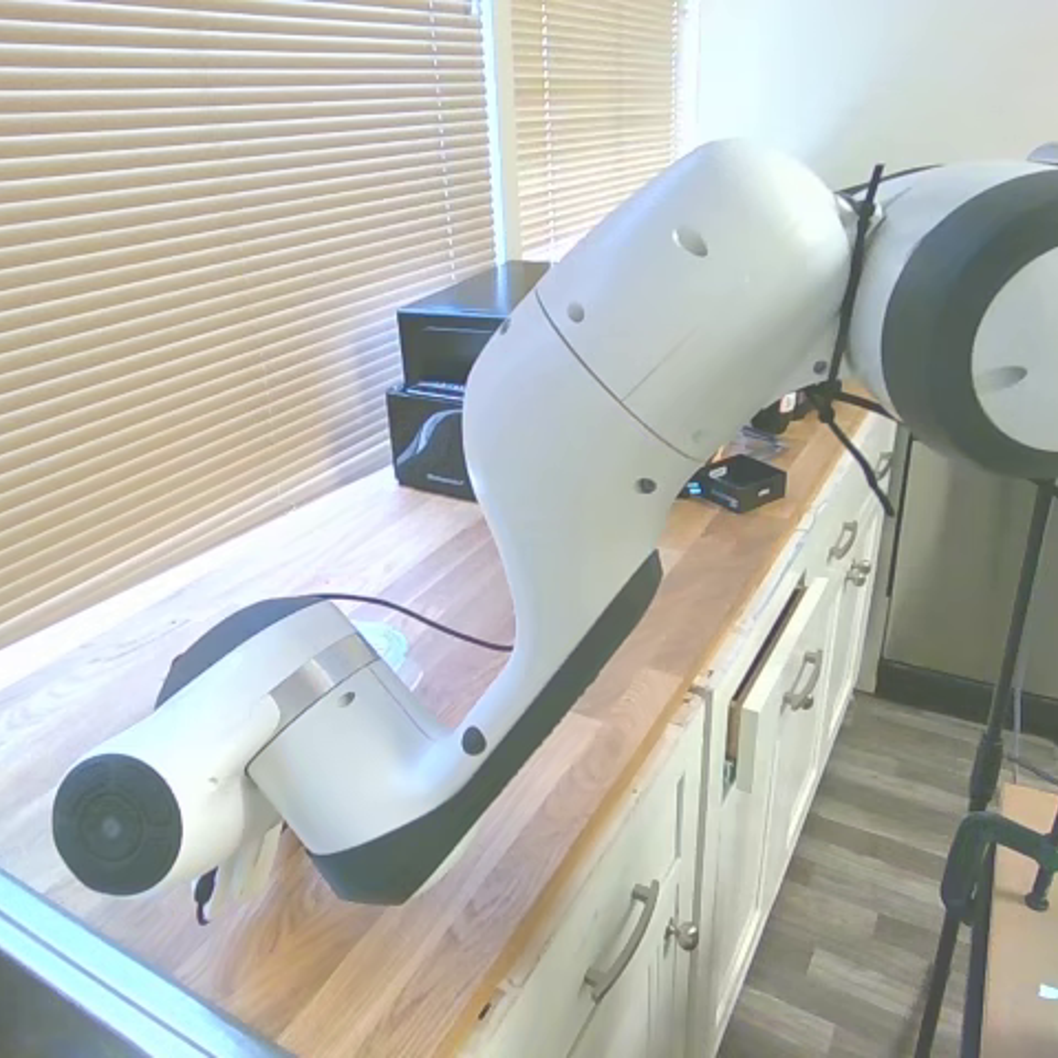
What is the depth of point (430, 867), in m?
0.444
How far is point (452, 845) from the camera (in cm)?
44.4
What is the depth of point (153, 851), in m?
0.412
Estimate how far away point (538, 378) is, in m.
0.347
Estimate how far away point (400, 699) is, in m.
0.475
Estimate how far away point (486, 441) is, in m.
0.367
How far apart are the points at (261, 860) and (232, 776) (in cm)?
22.6
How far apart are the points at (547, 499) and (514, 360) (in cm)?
5.8
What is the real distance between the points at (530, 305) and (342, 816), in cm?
27.0
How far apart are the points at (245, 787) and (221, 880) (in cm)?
15.6
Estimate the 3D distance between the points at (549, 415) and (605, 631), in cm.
10.2
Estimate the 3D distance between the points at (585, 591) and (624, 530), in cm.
3.2
